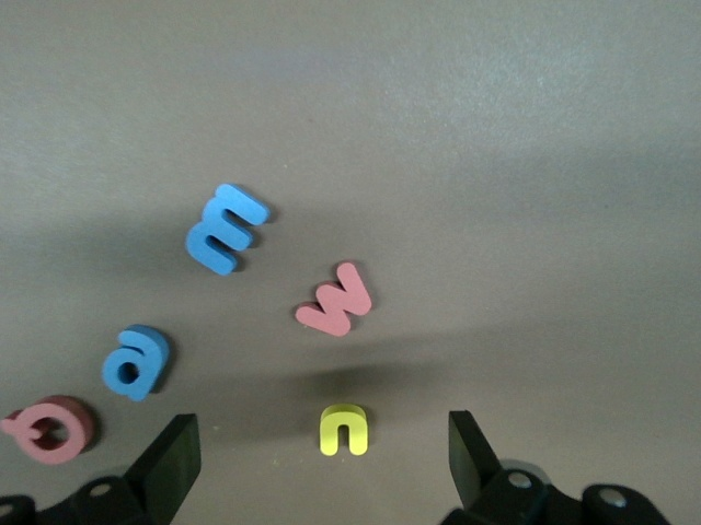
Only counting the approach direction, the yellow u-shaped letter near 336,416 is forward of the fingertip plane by 1.6 inches.
